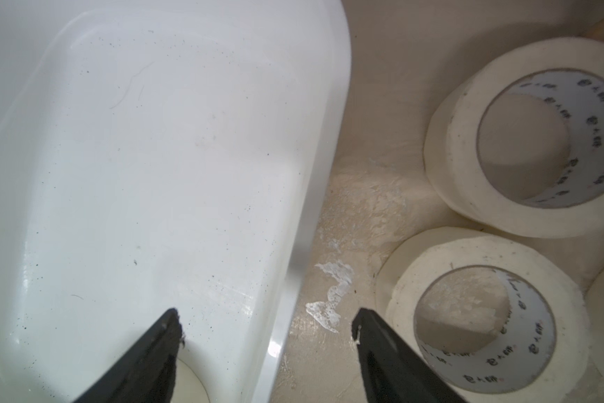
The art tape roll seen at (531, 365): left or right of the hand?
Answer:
Right, as far as I can tell.
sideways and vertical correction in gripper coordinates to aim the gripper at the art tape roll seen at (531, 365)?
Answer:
It's 17.2 cm to the right and 7.8 cm down in the gripper's frame.
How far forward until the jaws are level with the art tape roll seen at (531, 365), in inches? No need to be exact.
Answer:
1 inch ahead.
